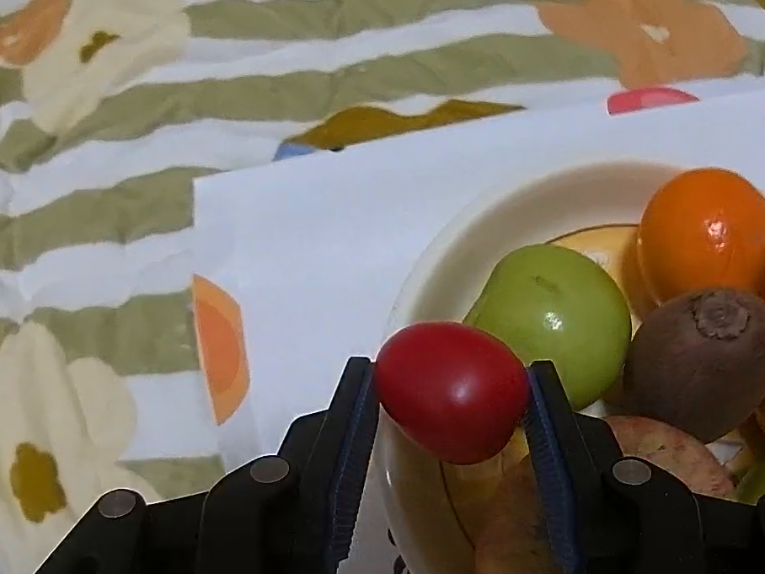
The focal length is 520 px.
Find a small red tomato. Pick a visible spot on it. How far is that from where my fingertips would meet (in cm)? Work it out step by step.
Where the fingertips would meet: pixel (449, 378), depth ≈ 13.1 cm
Small red tomato: pixel (449, 391), depth ≈ 10.4 cm
Forward = object depth − fingertip depth = 10.4 − 13.1 = -2.7 cm
Right of the fingertips ≈ 0.0 cm
Down from the fingertips ≈ -0.4 cm
Straight-line distance = √(forward² + right² + down²) = √((-2.7)² + 0.0² + (-0.4)²) = 2.7 cm
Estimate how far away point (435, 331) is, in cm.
11.5
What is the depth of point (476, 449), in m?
0.107
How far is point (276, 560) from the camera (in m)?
0.062
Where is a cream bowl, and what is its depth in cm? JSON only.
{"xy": [425, 268], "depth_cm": 16.8}
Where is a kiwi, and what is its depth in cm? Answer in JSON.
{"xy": [704, 362], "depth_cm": 12.7}
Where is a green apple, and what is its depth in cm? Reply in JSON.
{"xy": [555, 319], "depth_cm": 14.3}
